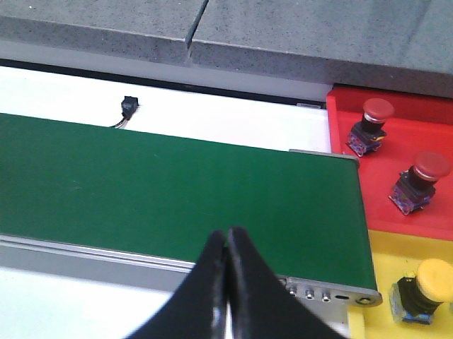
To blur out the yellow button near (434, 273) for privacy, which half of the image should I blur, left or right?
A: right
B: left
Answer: A
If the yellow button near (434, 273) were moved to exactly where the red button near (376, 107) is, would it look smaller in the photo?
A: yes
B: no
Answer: A
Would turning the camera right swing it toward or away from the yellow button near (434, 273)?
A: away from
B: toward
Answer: B
